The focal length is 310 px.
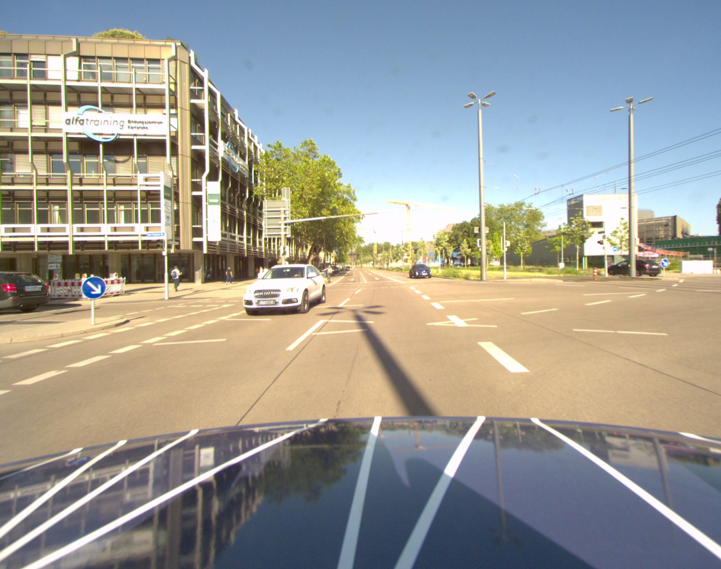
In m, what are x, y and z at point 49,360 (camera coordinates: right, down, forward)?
(-5.84, 1.41, 6.25)

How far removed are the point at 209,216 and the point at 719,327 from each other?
3009 cm

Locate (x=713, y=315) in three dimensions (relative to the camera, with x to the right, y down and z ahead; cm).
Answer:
(913, 81, 740)

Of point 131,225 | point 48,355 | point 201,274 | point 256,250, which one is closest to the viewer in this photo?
point 48,355

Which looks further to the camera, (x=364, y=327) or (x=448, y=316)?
(x=448, y=316)

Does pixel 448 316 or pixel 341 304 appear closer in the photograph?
pixel 448 316

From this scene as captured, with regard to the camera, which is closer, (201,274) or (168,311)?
(168,311)

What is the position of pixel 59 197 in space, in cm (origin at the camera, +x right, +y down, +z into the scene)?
(-2426, -713, 2592)

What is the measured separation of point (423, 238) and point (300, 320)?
1655 inches

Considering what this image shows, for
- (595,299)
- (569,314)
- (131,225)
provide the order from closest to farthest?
(569,314) → (595,299) → (131,225)

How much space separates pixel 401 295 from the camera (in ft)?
50.4

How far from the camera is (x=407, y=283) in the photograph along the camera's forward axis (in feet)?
79.5

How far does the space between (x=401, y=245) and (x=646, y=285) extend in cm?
5442

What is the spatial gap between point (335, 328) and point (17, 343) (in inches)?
274

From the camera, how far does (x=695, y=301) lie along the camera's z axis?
377 inches

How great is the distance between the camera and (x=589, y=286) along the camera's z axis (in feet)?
50.3

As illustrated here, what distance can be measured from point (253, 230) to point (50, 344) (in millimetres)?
33682

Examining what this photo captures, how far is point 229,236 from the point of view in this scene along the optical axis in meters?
32.2

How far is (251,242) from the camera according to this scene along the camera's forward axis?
41.9 metres

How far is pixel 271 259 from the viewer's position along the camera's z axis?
52125 millimetres

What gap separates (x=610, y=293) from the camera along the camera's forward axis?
12.3 meters

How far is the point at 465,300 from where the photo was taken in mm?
12224

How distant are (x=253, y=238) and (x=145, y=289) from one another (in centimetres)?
1710
